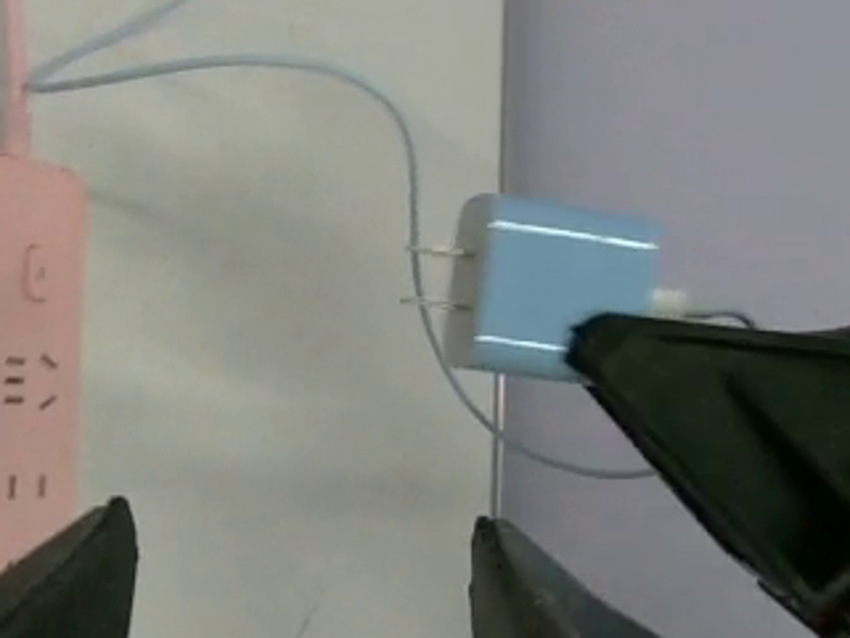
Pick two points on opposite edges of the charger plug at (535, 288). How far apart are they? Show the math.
True size ≈ 5.9 cm
Edge pixels: (450, 277), (684, 309)
Size in the image = √((684 − 450)² + (309 − 277)²) = 236 px
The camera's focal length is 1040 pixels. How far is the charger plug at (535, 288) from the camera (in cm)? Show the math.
Distance from the camera = focal length × true size ÷ size in the image = 1040 × 5.9 ÷ 236 = 26.0 cm
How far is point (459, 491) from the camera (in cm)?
69.5
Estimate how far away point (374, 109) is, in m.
0.601
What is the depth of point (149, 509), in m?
0.439
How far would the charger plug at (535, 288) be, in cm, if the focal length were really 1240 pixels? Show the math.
Distance from the camera = focal length × true size ÷ size in the image = 1240 × 5.9 ÷ 236 = 31.0 cm
